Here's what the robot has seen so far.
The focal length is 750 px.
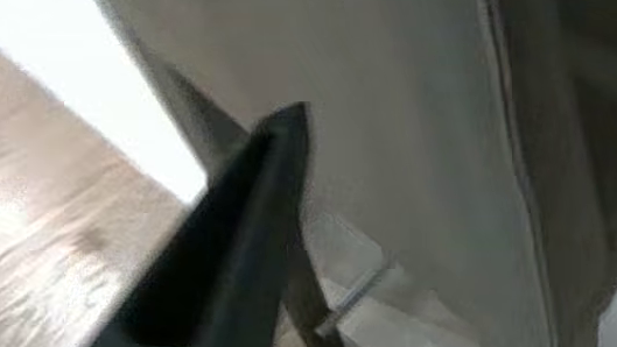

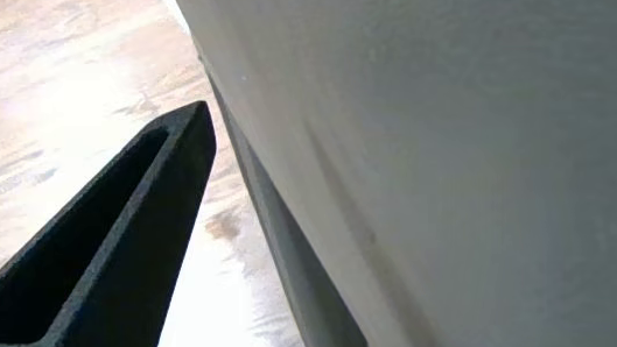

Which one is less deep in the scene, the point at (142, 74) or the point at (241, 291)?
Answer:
the point at (241, 291)
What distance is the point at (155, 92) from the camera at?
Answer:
approximately 4.3 ft
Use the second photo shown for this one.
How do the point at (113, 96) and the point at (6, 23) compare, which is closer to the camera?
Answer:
the point at (113, 96)
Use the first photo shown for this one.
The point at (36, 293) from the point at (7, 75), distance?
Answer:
approximately 1.7 ft
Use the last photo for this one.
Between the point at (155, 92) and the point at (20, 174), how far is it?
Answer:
approximately 0.8 ft
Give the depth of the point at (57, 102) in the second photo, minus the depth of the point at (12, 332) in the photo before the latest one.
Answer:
1.0 ft
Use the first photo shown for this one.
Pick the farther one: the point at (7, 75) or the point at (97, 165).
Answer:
the point at (7, 75)
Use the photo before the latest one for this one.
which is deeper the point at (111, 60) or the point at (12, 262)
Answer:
the point at (111, 60)
